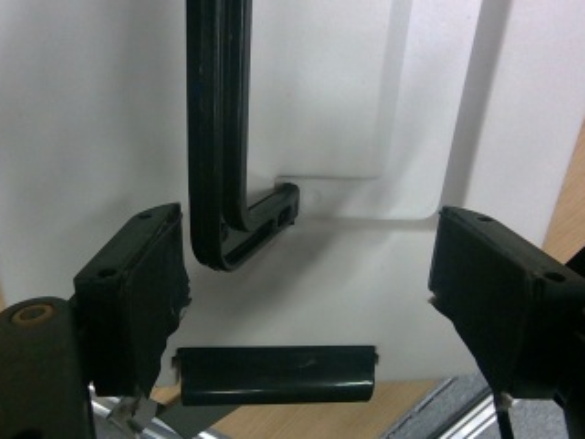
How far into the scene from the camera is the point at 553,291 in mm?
71

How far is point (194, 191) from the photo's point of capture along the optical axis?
3.00 inches

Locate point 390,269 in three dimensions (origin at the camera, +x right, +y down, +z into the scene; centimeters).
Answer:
(3.4, 1.8, 14.0)

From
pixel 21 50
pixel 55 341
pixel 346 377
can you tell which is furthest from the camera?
pixel 346 377

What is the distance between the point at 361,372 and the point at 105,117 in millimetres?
119

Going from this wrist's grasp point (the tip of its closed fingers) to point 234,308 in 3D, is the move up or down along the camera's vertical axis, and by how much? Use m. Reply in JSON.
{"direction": "down", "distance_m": 0.023}

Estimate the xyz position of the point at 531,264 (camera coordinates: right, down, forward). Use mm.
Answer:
(44, 8, 75)

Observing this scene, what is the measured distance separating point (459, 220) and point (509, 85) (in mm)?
57

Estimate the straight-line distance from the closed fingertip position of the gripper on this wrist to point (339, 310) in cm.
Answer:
3.9

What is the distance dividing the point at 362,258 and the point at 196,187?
0.077 meters

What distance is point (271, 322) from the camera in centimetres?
14.0

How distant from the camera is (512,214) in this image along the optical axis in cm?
13.7

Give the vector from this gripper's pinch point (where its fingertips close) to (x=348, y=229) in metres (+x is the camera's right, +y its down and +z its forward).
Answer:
(0.015, -0.004, 0.020)

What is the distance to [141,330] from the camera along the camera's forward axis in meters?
0.071

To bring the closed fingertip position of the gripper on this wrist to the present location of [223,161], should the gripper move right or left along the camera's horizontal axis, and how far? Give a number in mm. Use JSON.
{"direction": "left", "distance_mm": 17}

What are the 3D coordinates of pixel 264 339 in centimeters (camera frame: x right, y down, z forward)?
(-1.0, 4.3, 14.2)

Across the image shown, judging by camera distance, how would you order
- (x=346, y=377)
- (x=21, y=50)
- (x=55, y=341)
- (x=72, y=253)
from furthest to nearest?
(x=346, y=377), (x=72, y=253), (x=21, y=50), (x=55, y=341)

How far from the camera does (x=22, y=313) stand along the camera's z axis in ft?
0.215

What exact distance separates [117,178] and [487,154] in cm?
11.5

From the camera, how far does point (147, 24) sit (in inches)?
4.04

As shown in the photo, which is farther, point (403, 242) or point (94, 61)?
point (403, 242)

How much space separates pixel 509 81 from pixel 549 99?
15 mm

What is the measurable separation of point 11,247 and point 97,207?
29 mm

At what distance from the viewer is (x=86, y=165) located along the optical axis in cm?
11.2

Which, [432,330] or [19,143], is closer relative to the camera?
[19,143]

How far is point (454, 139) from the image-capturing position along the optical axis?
13.0cm

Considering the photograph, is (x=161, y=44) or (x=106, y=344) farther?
(x=161, y=44)
